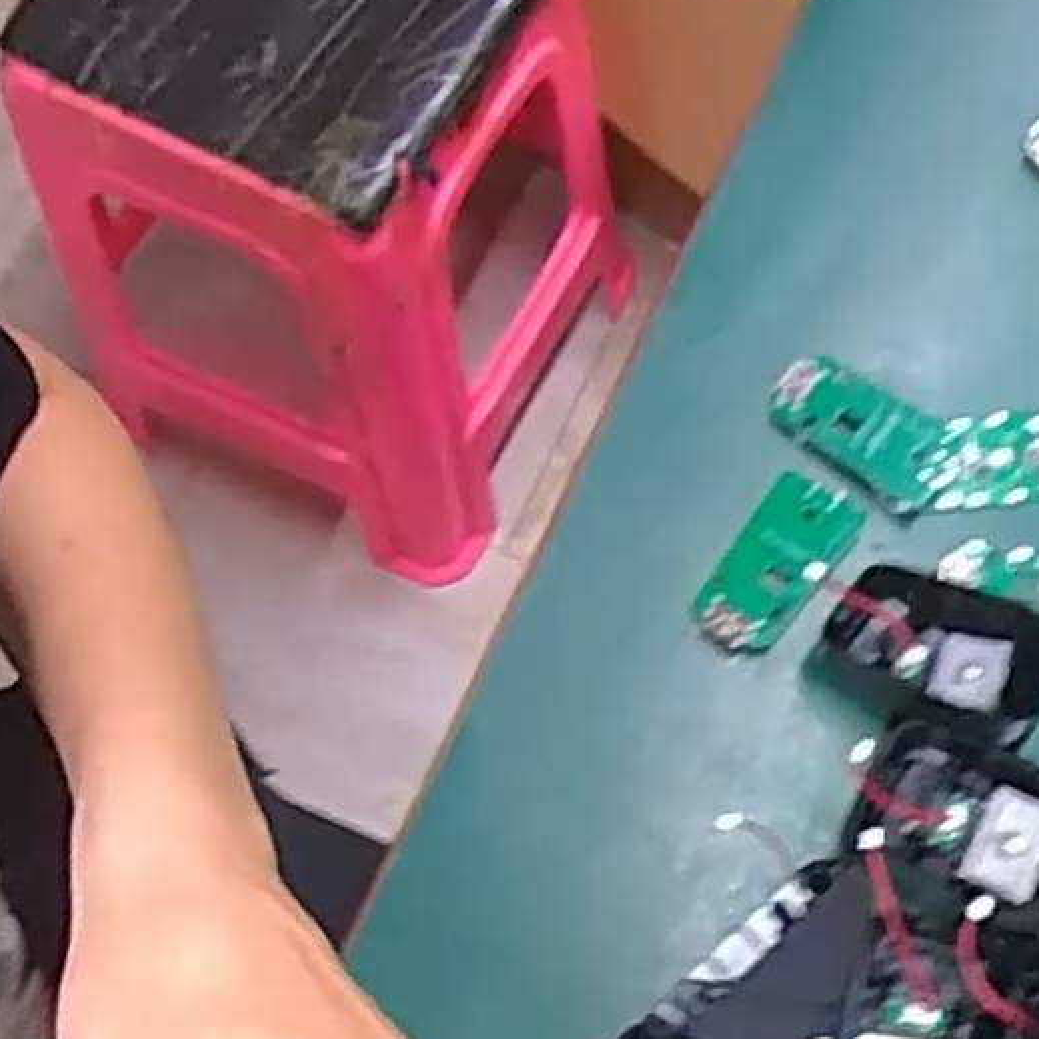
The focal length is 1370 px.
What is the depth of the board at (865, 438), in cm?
45.9
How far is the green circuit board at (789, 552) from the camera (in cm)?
44.2
